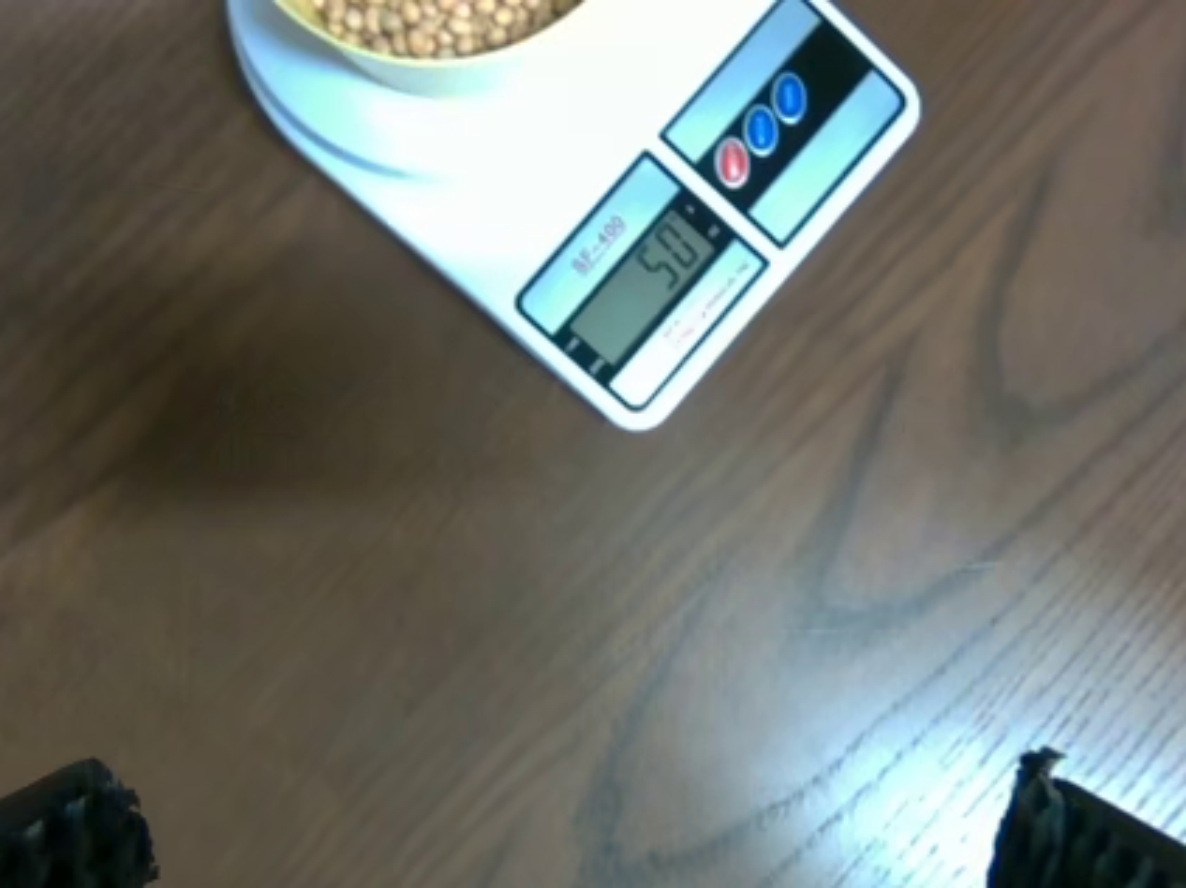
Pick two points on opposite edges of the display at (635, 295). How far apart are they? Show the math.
Real span ≈ 5.2 cm
Opposite edges: (591, 346), (695, 228)
Apparent span = √((695 - 591)² + (346 - 228)²) = 157 px
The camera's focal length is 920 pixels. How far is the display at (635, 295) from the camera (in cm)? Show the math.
Depth = focal length × real span / apparent span = 920 × 5.2 / 157 = 30.5 cm
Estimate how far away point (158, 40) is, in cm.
32.1
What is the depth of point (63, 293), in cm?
31.7
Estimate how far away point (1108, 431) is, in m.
0.314
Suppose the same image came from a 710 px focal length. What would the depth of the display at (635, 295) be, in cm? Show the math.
Depth = focal length × real span / apparent span = 710 × 5.2 / 157 = 23.5 cm
